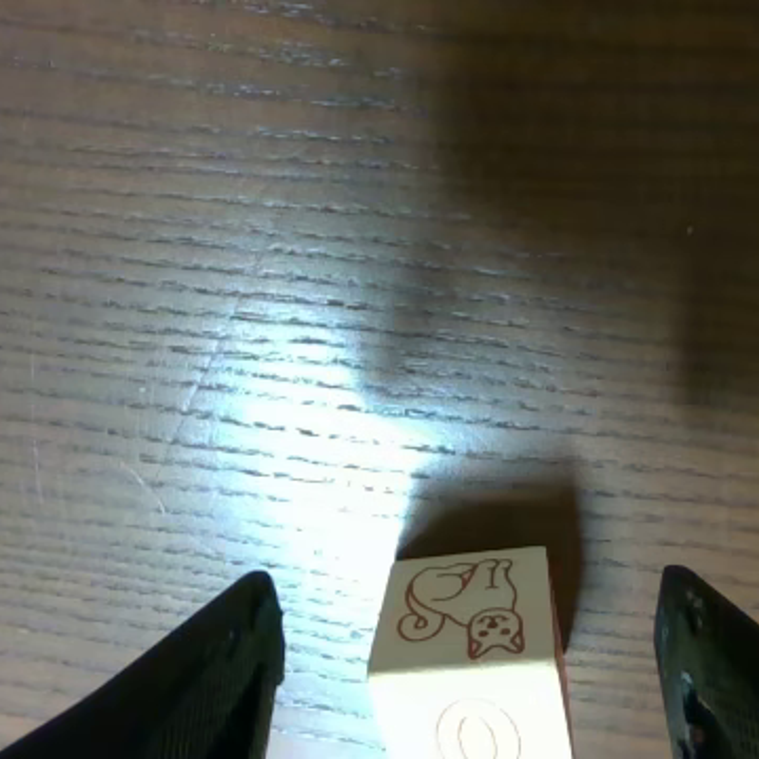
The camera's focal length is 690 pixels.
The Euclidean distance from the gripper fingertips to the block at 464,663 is 1.2 centimetres.
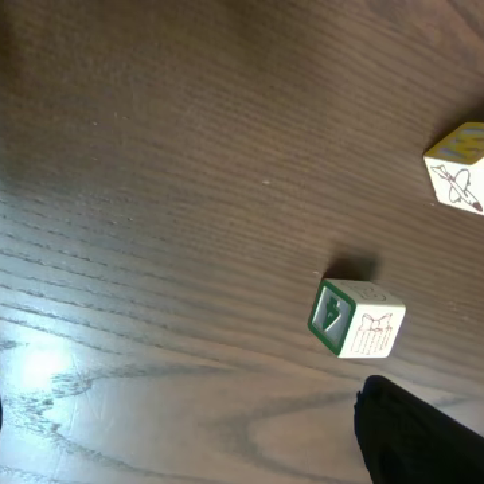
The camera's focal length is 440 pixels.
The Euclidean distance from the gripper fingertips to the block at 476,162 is 17.8 centimetres.
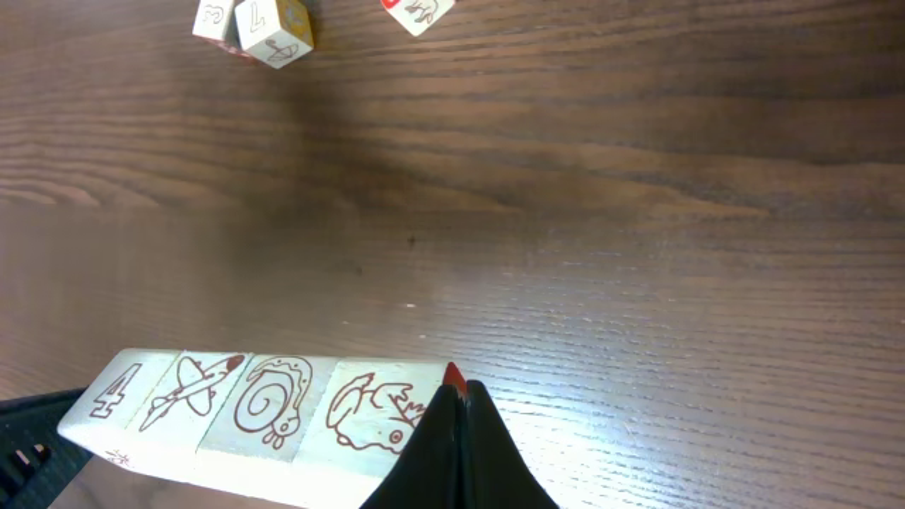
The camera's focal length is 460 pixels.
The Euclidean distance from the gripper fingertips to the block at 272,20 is 24.9 centimetres.
